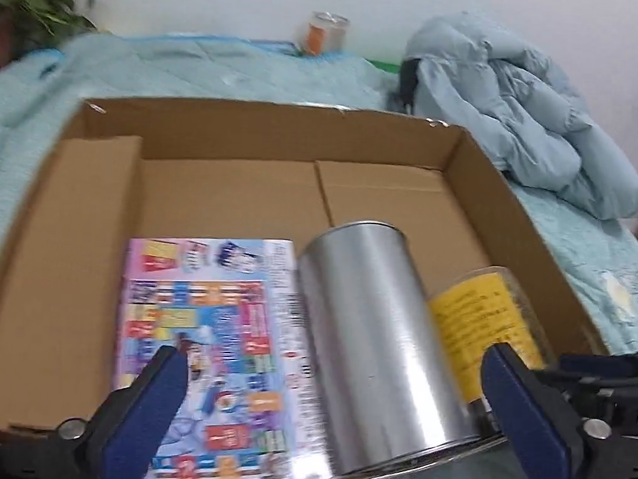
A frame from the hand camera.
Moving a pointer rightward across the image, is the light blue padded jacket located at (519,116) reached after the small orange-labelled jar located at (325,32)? Yes
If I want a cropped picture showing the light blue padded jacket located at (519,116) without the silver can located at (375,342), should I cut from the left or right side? Left
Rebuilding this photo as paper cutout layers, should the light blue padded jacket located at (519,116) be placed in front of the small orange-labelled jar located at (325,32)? Yes
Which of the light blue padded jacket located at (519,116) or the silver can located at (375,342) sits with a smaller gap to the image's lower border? The silver can
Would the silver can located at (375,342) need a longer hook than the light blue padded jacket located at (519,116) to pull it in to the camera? No
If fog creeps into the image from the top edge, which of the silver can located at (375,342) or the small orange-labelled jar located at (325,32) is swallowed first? The small orange-labelled jar
